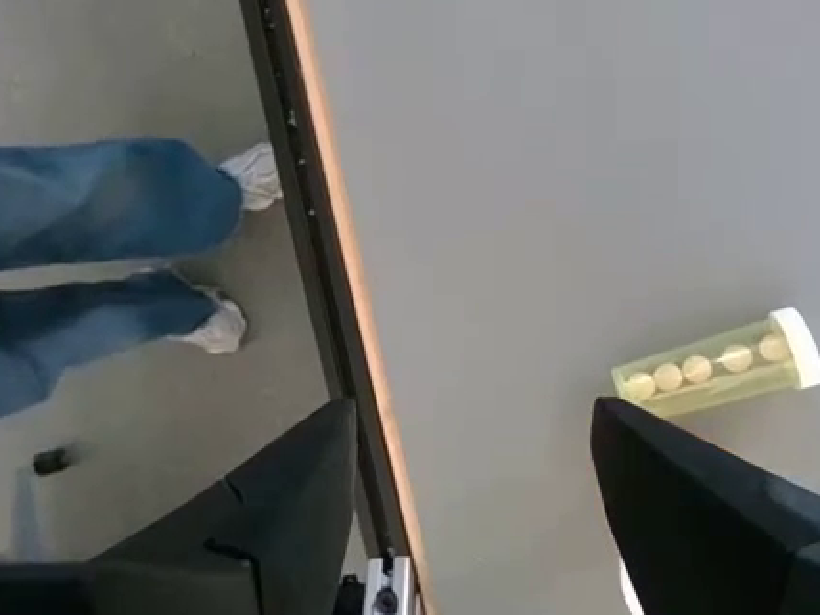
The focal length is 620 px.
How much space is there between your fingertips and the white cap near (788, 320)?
It measures 14.5 cm.
